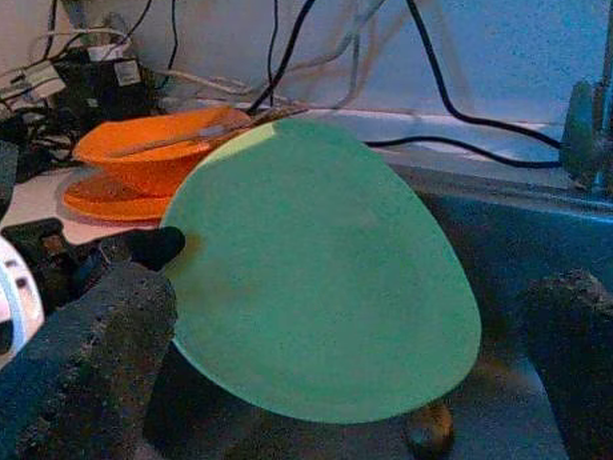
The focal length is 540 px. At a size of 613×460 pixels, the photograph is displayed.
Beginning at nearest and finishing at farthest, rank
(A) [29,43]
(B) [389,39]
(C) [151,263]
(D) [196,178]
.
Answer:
(C) [151,263] → (D) [196,178] → (B) [389,39] → (A) [29,43]

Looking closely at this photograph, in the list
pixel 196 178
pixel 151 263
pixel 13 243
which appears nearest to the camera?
pixel 13 243

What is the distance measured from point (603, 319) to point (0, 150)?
0.901 ft

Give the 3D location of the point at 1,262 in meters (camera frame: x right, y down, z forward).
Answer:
(-0.133, 0.014, 0.232)

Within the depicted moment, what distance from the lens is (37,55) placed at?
92.8 centimetres

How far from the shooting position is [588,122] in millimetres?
400

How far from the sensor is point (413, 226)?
1.336 ft

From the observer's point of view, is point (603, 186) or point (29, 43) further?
point (29, 43)

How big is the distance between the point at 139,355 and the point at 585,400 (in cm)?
7.1

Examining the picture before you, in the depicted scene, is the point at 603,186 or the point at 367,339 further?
the point at 603,186

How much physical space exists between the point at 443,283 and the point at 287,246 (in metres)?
0.118

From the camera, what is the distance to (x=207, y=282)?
0.334 m

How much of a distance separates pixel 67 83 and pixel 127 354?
82.2cm

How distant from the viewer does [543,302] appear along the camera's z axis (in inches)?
3.72

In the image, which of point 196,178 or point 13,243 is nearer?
point 13,243

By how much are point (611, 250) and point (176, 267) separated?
1.046 feet

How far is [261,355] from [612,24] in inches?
13.64

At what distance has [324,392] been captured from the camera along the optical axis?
31.4 centimetres

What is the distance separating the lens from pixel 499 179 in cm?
48.2

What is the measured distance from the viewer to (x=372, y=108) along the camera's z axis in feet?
1.999

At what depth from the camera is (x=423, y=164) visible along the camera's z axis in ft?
1.769

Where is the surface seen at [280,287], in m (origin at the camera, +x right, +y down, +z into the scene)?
(-0.018, 0.038, 0.354)

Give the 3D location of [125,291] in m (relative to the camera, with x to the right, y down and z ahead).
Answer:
(-0.030, 0.010, 0.086)
